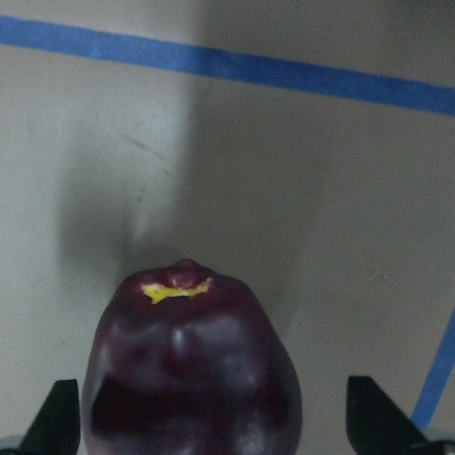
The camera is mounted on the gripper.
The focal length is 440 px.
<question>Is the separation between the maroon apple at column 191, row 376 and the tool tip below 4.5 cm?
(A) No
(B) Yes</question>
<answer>(B)</answer>
